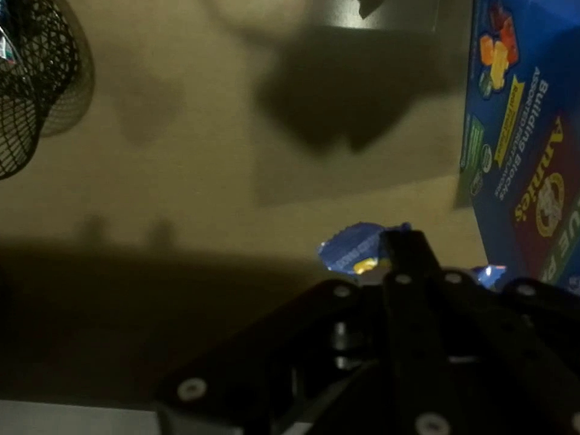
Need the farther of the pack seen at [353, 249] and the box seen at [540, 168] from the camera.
the box
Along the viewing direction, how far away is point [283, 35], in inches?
14.2 inches
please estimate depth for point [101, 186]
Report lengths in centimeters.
48.7 centimeters
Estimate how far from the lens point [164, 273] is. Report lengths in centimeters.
56.7 centimeters
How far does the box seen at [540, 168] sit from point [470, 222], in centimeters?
21.1 centimeters
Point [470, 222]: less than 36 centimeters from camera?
no
